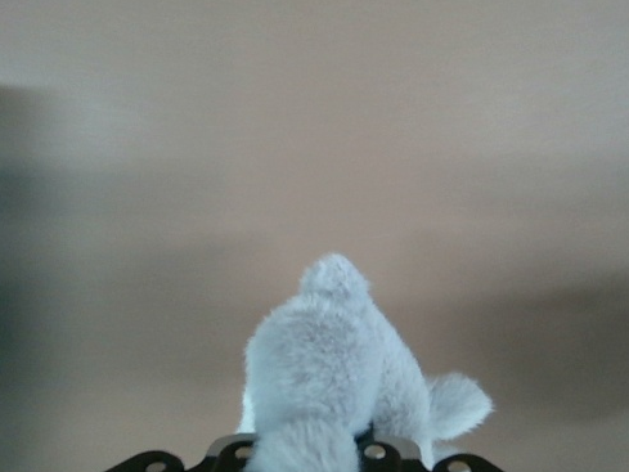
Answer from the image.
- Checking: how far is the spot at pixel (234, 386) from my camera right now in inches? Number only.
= 13.8
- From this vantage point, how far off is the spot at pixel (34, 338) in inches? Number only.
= 13.7
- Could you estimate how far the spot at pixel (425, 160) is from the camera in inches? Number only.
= 12.4
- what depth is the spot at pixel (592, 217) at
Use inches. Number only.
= 12.4
